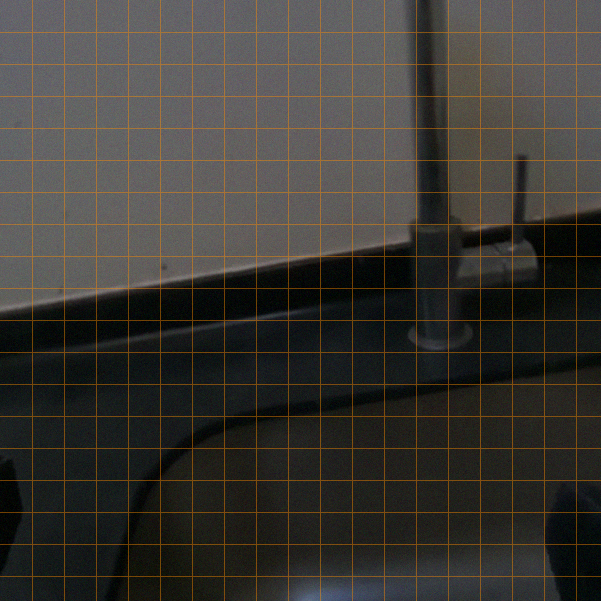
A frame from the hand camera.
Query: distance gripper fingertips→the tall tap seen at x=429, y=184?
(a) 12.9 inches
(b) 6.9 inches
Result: a
